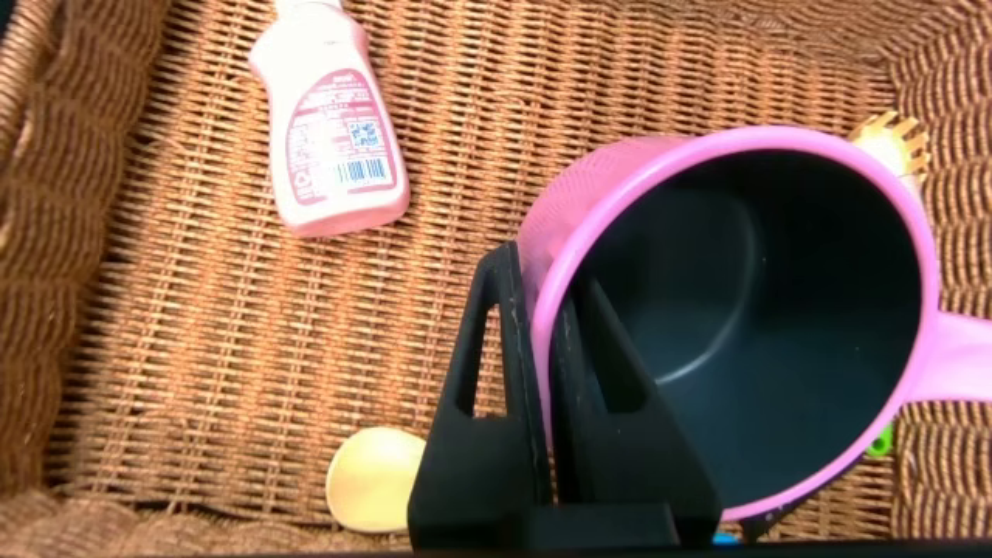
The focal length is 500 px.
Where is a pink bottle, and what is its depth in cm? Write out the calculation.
Position in the image: (335, 157)
Edge pixels: (270, 124), (381, 102)
Size in the image = √((381 - 270)² + (124 - 102)²) = 113 px
Actual size ≈ 4.6 cm
Depth = focal length · actual size / size in the image = 500 · 4.6 / 113 = 20.4 cm
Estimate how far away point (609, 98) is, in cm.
26.0
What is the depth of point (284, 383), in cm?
21.5
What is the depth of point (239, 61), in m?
0.23
